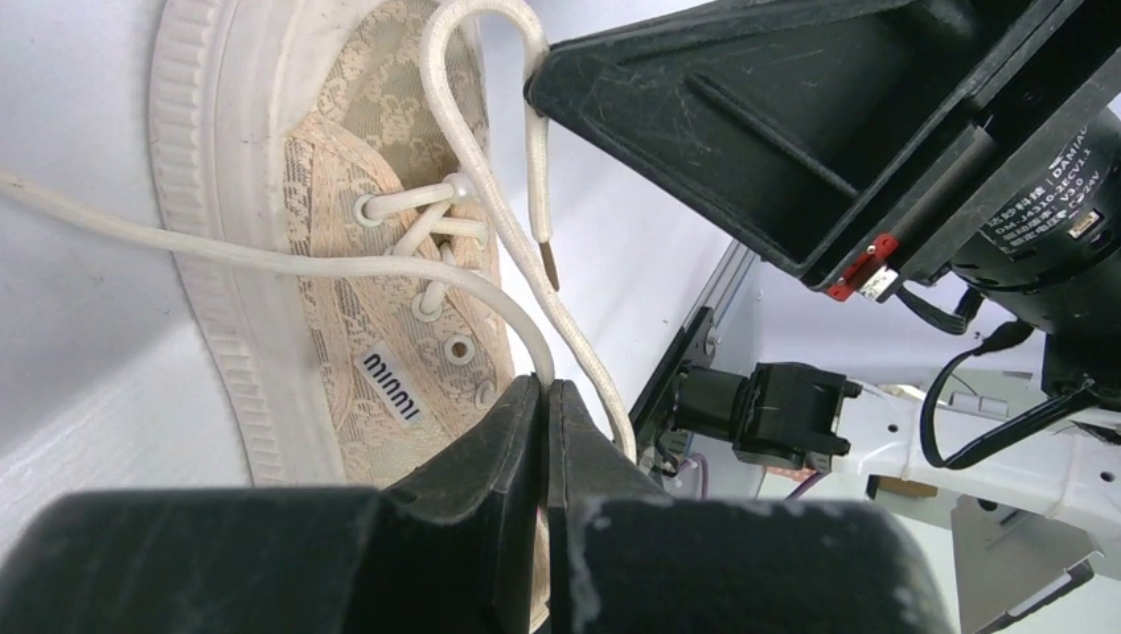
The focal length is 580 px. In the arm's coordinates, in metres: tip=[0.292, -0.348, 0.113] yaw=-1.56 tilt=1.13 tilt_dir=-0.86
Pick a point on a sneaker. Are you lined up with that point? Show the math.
Sneaker: pixel (364, 359)
Where the gripper would land if lowered vertically: (433, 359)
Error right in the picture ≈ -0.017 m
Error up in the picture ≈ 0.003 m
Picture right, in the arm's axes = (cos(yaw), sin(yaw)) = (cos(-1.56), sin(-1.56)) = (0.011, -1.000)
Picture up, in the arm's axes = (-sin(yaw), cos(yaw)) = (1.000, 0.011)
Move = error right * picture right + error up * picture up = -0.017 * (0.011, -1.000) + 0.003 * (1.000, 0.011) = (0.003, 0.017) m
New position = tip + move = (0.292, -0.348) + (0.003, 0.017) = (0.295, -0.331) m
Length of the move = sqrt(0.003^2 + 0.017^2) = 0.017 m
Lined up (within 0.02 m)? 0.017 < 0.02, so yes
